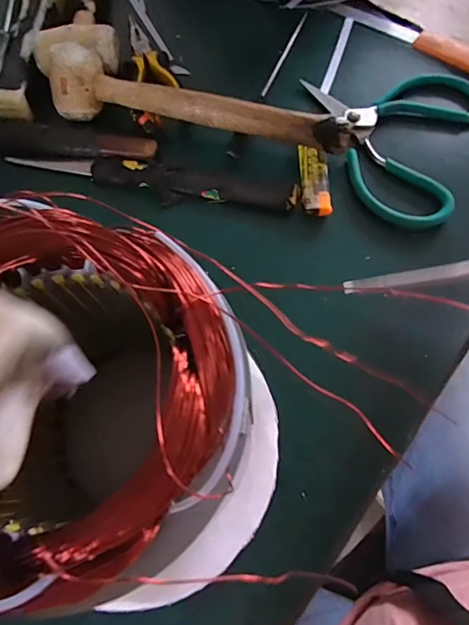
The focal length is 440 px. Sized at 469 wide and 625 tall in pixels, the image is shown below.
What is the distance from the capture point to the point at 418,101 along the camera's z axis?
395 mm

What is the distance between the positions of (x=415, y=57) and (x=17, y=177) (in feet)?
1.289

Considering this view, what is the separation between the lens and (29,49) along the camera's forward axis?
416 millimetres

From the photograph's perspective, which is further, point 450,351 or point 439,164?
point 439,164

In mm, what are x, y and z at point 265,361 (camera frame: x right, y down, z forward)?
(22, 35, 320)

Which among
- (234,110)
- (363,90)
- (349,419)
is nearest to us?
(349,419)

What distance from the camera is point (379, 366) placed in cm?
32.1

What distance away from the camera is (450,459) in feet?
1.520

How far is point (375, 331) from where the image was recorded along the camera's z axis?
1.055 ft

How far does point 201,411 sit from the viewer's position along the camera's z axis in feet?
0.489

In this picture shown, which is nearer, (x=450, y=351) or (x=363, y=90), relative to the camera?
(x=450, y=351)

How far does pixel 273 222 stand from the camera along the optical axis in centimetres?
36.7

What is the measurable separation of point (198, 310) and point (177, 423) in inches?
1.67

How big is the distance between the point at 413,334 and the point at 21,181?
1.185 feet

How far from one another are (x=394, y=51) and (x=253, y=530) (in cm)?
44.7

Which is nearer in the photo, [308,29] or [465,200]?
[465,200]

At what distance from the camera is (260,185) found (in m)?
0.375

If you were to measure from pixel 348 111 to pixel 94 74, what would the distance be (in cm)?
22.6

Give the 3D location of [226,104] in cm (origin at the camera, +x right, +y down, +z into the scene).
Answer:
(-0.7, -17.4, 36.9)

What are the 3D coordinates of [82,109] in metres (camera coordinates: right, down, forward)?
(-0.136, -0.182, 0.395)

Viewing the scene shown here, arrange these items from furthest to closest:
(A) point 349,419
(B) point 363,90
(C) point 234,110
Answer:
(B) point 363,90 > (C) point 234,110 > (A) point 349,419

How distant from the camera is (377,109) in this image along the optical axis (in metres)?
0.393

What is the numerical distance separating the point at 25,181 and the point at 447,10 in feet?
1.521
